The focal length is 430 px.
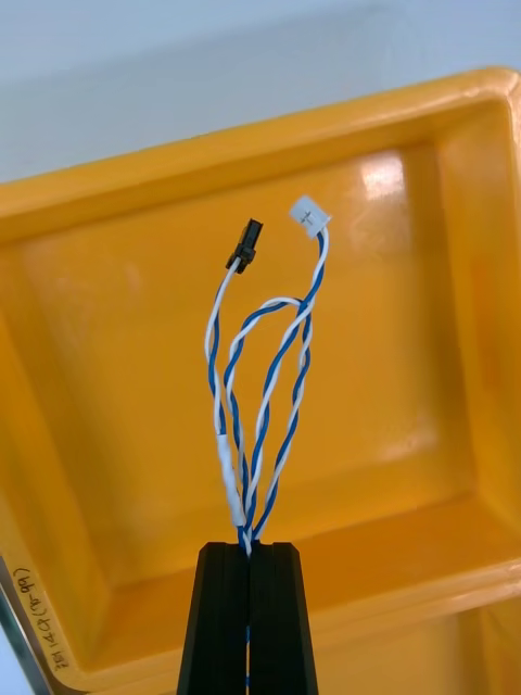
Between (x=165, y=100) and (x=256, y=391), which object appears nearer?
(x=165, y=100)

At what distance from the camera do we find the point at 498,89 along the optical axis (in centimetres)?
20.5

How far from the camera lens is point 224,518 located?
1.073 ft

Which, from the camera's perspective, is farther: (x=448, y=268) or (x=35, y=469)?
(x=448, y=268)

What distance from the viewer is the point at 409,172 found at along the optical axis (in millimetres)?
283

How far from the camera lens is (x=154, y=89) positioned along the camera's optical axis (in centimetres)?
25.9

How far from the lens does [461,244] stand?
0.286 m

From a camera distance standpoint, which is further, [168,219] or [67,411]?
[67,411]

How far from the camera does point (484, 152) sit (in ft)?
0.793

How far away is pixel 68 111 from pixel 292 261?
16.6 centimetres

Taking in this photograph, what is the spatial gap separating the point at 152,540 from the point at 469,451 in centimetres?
25.4

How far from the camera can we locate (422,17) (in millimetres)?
263

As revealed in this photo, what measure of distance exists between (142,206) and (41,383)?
5.43 inches

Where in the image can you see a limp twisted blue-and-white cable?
(266, 380)

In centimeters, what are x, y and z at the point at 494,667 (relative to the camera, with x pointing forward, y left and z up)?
(37.0, -21.2, -27.9)

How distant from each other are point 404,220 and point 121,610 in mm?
342

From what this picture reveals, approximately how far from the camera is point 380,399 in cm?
31.7

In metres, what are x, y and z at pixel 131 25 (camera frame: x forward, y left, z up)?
(0.250, 0.071, 0.190)
